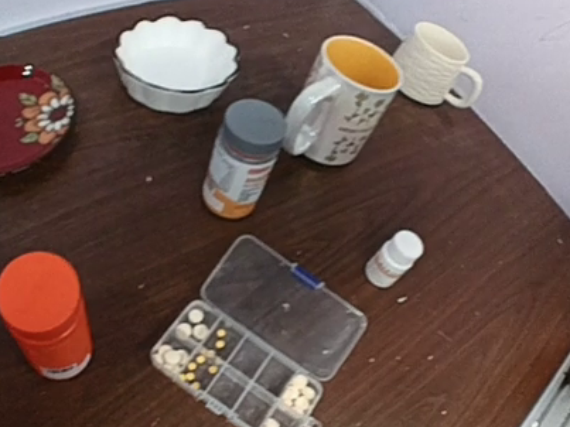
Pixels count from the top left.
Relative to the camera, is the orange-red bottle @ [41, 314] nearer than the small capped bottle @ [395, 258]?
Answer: yes
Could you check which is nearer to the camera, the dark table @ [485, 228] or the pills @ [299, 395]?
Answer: the pills
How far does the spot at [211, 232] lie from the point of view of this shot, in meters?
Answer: 0.434 m
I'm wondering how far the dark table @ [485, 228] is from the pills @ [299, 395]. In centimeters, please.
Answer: 33.1 cm
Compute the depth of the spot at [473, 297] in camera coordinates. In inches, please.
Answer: 19.1 in
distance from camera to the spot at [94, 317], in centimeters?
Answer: 35.5 cm
